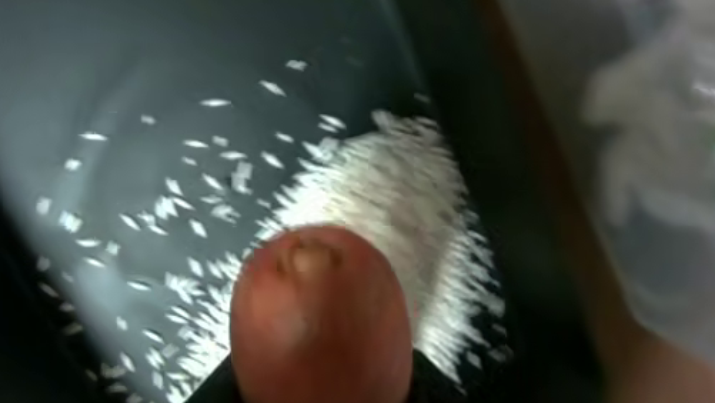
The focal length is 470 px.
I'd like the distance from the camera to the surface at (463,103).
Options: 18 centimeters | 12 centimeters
18 centimeters
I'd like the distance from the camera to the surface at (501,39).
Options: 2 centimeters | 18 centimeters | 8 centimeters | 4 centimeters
18 centimeters
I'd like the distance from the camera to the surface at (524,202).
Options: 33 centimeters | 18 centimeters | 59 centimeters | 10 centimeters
18 centimeters
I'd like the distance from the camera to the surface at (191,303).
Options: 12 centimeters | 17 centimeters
17 centimeters
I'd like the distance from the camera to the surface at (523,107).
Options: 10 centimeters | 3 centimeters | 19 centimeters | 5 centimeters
19 centimeters
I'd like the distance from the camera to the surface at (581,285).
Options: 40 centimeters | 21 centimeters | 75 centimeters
21 centimeters
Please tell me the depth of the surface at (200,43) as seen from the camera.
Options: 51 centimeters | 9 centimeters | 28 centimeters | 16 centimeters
16 centimeters
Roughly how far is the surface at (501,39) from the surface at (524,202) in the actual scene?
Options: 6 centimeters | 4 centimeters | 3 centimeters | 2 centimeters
6 centimeters
